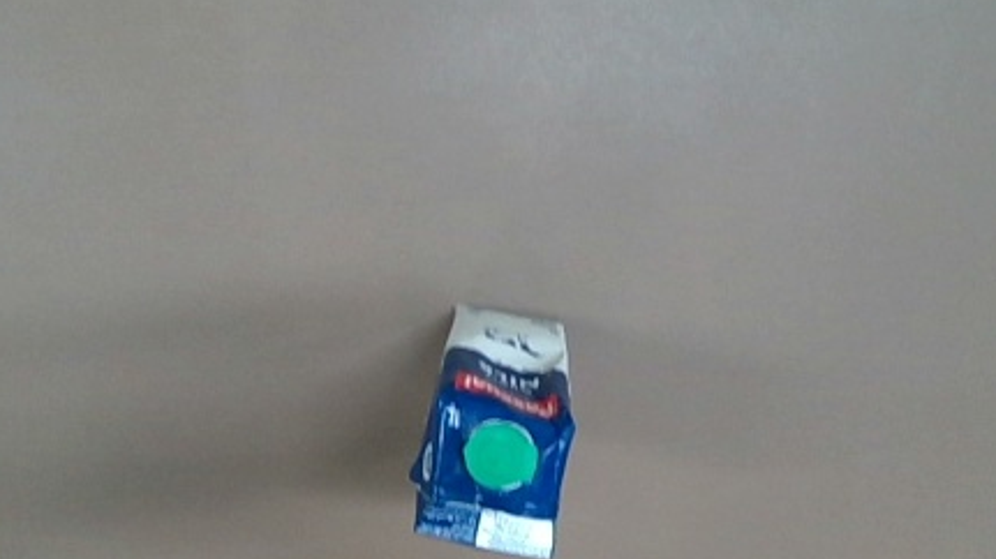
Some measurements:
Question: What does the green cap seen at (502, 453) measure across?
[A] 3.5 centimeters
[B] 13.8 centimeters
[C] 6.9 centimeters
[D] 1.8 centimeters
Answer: A

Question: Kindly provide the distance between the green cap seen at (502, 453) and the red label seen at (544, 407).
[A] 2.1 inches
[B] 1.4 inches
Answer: A

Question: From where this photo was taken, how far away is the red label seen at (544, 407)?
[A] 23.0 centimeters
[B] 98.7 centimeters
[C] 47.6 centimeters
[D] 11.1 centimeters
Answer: C

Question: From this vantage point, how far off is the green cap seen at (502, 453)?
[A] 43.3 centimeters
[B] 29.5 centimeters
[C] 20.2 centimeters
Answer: A

